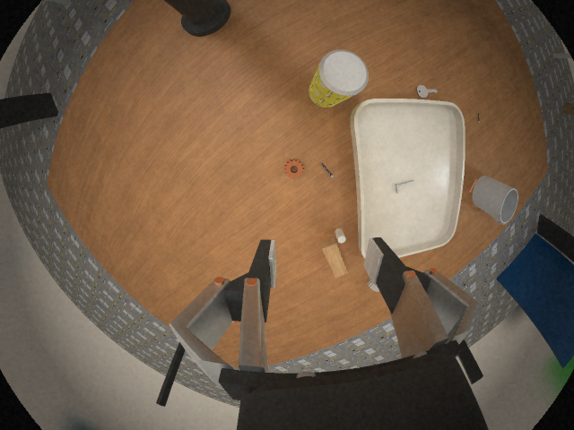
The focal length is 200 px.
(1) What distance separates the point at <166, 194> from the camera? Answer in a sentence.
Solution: The depth is 14.2in.
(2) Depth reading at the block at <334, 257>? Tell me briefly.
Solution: 14.9in or so.
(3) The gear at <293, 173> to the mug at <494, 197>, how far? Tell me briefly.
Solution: Estimated: 17.2in.
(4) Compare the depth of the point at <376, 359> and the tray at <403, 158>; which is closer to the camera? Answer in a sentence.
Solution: The tray at <403, 158> is in front.
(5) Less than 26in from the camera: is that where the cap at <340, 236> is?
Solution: yes
